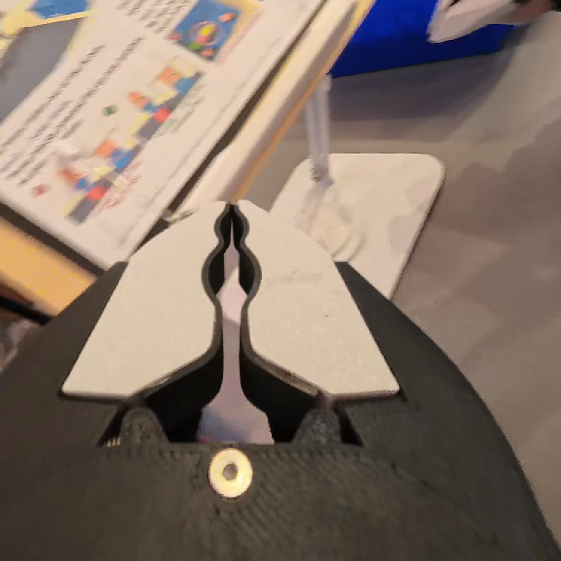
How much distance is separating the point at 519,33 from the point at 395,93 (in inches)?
4.86

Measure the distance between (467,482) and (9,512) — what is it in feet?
0.211

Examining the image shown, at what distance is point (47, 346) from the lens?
0.068 m

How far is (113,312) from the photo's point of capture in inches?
3.00

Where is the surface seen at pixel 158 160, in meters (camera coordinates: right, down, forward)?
(-0.074, -0.073, 0.191)

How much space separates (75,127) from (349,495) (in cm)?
22.0

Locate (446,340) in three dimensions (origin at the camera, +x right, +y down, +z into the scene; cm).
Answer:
(11.1, 3.7, 26.9)

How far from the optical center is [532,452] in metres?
0.226

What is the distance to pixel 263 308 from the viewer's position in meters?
0.082

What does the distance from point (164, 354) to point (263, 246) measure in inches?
1.71

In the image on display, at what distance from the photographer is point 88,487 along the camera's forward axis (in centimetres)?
4.9

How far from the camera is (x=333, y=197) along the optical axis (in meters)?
0.369

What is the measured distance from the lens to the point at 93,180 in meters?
0.181

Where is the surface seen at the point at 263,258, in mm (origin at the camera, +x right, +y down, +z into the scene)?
(-6, -7, 96)

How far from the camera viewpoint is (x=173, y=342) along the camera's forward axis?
0.238 feet

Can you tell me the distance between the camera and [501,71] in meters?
0.353

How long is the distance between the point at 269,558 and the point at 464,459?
0.112 feet
